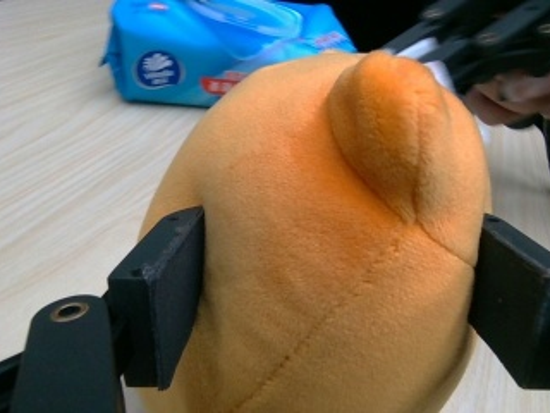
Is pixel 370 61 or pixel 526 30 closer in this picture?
pixel 370 61

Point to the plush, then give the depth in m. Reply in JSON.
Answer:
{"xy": [317, 214], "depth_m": 0.074}

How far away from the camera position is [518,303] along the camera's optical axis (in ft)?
0.219

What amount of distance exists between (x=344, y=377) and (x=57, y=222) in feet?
0.627

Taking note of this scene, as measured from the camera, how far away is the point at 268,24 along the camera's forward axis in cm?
30.7

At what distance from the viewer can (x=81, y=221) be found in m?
0.209

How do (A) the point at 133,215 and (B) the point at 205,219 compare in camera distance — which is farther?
(A) the point at 133,215

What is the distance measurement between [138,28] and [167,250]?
25.1 centimetres

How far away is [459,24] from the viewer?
0.534ft

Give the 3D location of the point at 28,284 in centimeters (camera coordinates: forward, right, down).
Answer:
(17.7, -11.4, 3.6)

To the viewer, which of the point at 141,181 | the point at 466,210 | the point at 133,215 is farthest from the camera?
the point at 141,181

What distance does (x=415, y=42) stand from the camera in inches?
6.01

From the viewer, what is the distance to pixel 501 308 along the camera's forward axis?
0.071 metres

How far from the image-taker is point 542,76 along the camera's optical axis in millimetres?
156

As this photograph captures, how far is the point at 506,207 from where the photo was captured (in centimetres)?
26.8

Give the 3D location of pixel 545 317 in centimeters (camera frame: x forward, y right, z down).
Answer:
(6.1, 4.7, 1.9)

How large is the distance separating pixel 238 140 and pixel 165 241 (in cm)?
2.8
